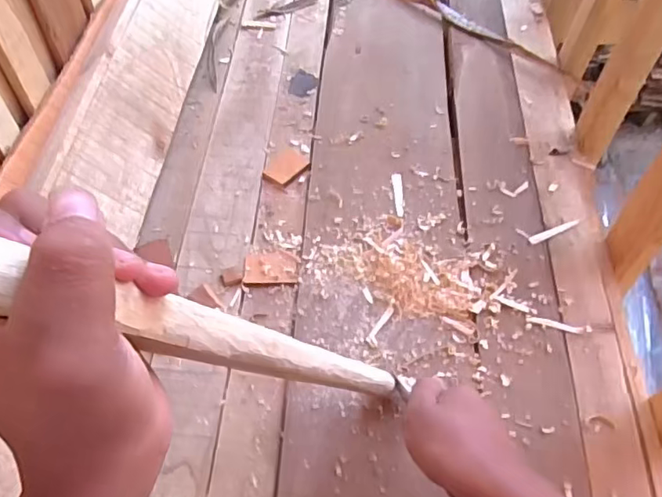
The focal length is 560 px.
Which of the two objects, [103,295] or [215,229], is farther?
[215,229]

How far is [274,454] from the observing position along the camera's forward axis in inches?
21.28

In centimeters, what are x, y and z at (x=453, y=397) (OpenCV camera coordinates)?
(9.4, 11.7, 44.2)

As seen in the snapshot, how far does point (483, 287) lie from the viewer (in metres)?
0.658

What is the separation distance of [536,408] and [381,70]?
56.6 cm

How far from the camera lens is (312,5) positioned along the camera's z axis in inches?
40.06

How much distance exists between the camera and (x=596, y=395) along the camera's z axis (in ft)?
1.937

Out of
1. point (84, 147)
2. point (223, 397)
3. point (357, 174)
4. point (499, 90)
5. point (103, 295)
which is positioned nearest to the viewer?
point (103, 295)

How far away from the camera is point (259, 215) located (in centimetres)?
72.7

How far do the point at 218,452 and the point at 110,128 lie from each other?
438 millimetres

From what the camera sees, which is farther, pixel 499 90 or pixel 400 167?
pixel 499 90

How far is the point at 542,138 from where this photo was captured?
2.691 feet

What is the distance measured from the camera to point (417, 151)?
799 mm

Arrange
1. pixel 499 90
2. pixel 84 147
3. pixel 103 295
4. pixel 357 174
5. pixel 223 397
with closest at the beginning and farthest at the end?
pixel 103 295, pixel 223 397, pixel 84 147, pixel 357 174, pixel 499 90

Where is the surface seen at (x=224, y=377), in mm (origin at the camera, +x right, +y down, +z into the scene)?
(-115, 139, 588)

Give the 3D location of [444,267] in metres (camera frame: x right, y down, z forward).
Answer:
(0.131, 0.023, 0.672)

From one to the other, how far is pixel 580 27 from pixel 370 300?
0.549 meters

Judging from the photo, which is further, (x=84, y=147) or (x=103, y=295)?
(x=84, y=147)

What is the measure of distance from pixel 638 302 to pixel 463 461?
3.020 feet

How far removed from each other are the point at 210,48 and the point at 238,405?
2.020 feet

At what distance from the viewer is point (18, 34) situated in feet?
2.122

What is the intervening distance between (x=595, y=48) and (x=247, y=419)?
738mm

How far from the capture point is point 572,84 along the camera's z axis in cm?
92.4
